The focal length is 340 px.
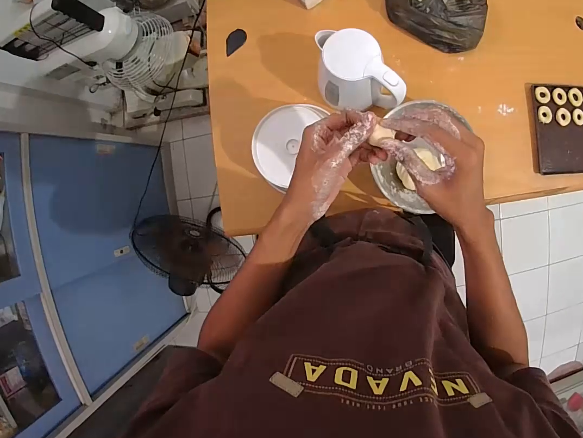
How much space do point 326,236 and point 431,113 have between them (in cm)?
26.8

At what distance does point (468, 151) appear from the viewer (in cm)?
27.3

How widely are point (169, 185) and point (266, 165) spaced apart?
1.056 meters

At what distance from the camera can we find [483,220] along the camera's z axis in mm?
320

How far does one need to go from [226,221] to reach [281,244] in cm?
48.0

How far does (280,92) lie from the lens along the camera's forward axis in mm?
777

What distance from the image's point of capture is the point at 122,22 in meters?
0.850

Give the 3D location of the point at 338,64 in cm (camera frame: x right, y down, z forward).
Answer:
(7.8, -26.8, 53.5)

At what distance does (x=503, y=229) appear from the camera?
1.365 meters

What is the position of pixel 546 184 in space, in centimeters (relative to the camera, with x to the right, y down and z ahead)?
(65.1, -7.6, 67.4)

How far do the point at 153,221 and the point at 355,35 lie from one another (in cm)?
105.6

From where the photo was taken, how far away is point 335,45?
1.747 feet

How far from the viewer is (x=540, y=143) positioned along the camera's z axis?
66.2cm

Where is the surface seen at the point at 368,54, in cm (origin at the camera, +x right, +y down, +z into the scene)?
(13.0, -28.7, 52.4)

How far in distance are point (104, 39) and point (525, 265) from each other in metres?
2.049

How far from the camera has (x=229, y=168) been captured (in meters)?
0.808

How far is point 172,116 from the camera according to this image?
154.7 centimetres

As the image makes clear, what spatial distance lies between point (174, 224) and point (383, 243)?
1.014m
